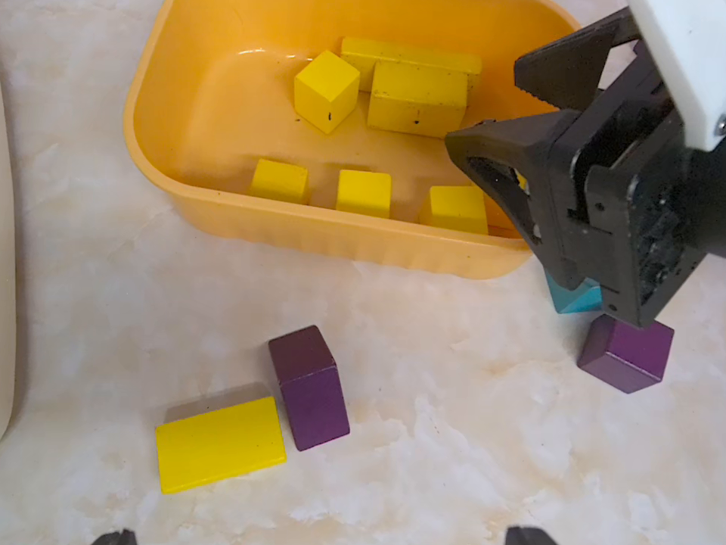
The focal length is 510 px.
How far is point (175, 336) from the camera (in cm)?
28.1
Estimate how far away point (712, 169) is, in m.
0.147
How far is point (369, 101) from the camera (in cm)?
34.2
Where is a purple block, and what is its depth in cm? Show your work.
Pixel: (308, 377)
Endpoints: (282, 395), (338, 379)
Apparent span = √((338 - 282)² + (395 - 379)²) = 58 px
Actual span ≈ 2.8 cm
Distance from the camera = focal length · actual span / apparent span = 510 · 2.8 / 58 = 24.6 cm
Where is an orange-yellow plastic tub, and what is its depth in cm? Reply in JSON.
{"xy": [252, 11], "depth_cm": 32.9}
